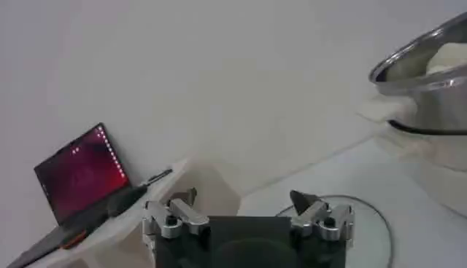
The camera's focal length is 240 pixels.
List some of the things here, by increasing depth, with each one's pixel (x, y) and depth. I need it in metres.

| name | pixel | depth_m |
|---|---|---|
| white electric pot | [438, 164] | 0.296 |
| black pen | [157, 177] | 0.712 |
| open laptop | [77, 182] | 0.874 |

